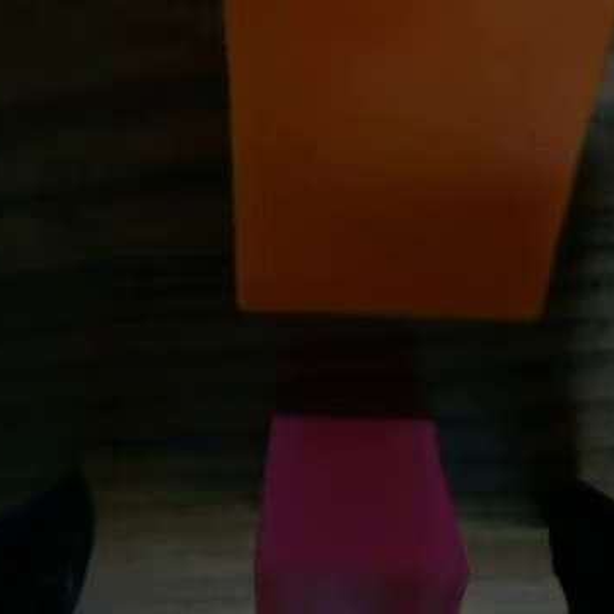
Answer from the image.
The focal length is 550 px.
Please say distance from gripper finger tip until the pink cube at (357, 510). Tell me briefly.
Distance from the claw tips to the pink cube at (357, 510) is estimated at 1.2 inches.
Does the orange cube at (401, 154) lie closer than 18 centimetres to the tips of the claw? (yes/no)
Yes
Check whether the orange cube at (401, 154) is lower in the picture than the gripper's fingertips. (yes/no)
No.
